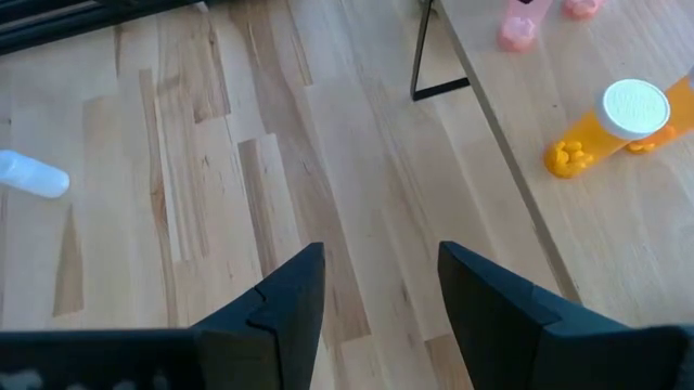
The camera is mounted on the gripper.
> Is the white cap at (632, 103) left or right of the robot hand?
Right
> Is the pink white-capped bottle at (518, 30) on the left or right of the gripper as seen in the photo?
Right
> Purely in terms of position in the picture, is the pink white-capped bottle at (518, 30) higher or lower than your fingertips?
Higher
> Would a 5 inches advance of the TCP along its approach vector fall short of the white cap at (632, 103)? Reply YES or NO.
NO
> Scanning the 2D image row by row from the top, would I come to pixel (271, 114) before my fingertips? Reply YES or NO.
YES
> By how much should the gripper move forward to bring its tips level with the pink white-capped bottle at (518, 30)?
16.1 centimeters
